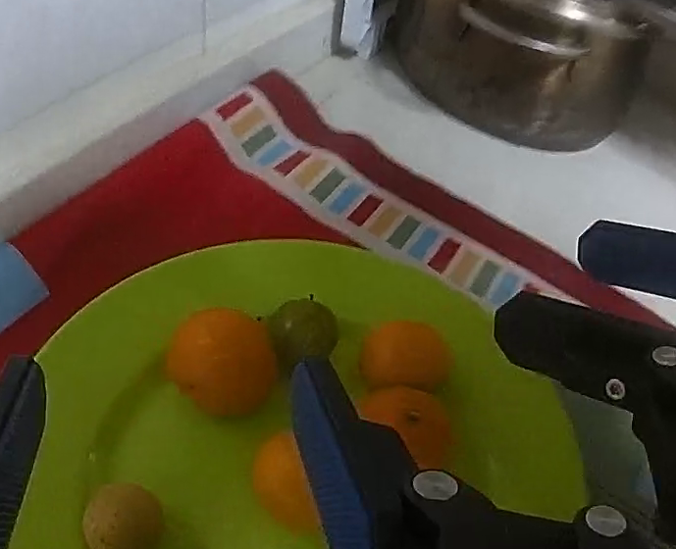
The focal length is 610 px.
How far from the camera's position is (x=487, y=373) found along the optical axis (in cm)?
24.8

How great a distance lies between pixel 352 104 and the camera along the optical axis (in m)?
0.39

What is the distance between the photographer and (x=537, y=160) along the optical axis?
38.5 centimetres

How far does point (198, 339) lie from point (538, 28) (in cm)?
26.1

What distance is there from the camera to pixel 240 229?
295mm

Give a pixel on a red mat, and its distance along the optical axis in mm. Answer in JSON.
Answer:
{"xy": [166, 180], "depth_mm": 294}

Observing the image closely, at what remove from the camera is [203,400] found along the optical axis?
8.52 inches

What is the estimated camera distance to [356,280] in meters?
0.27

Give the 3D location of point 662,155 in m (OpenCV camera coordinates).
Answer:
(0.265, -0.083, 0.425)

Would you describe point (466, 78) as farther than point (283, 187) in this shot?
Yes

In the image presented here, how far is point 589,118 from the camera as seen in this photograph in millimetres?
376

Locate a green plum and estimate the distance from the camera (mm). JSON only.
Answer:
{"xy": [303, 327], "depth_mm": 230}

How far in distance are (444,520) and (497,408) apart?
6.75 inches

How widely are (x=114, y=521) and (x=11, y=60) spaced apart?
0.19 m

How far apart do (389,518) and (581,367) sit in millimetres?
69

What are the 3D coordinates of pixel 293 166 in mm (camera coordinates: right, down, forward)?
(-24, -60, 330)

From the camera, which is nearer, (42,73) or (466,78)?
(42,73)

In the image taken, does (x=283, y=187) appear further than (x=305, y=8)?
No

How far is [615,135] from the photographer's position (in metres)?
0.43
